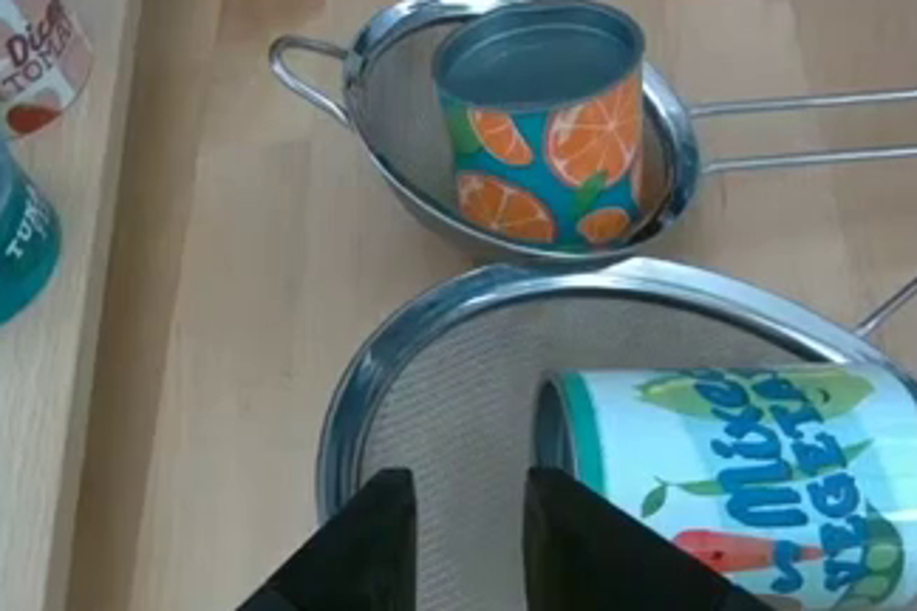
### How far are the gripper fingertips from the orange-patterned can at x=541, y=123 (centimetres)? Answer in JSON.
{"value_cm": 18}

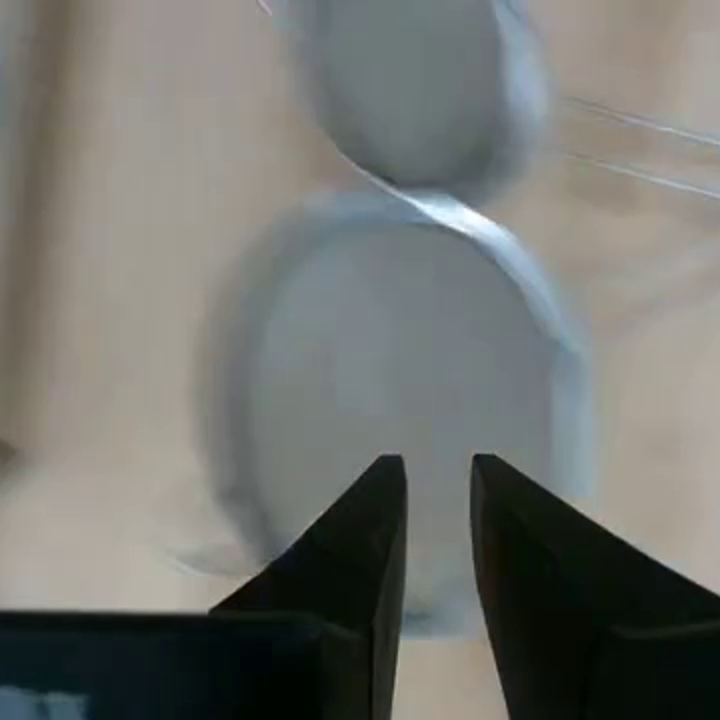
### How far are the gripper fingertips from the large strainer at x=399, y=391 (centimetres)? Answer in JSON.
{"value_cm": 20}

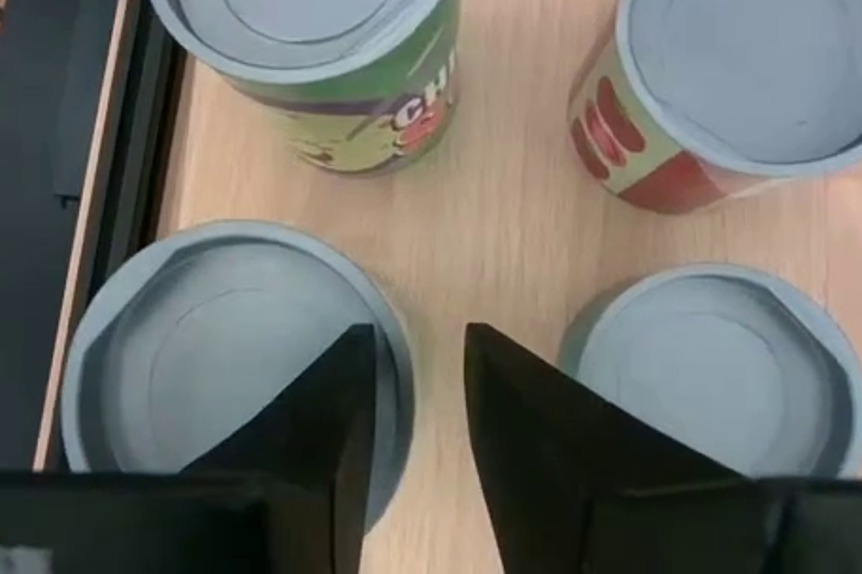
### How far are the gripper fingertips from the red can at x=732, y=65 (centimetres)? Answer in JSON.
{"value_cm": 9}

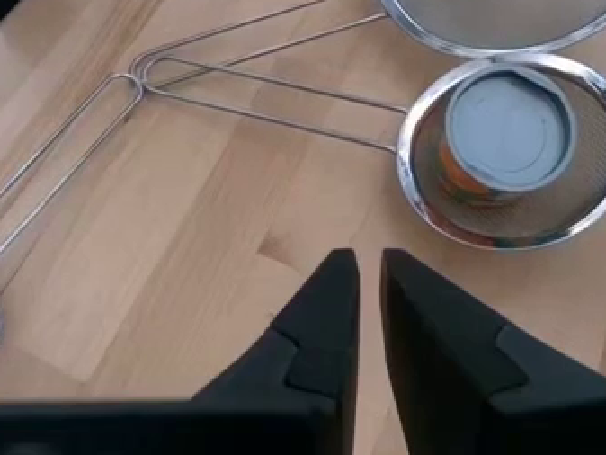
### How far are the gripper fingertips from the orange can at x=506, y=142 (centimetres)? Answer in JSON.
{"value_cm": 19}

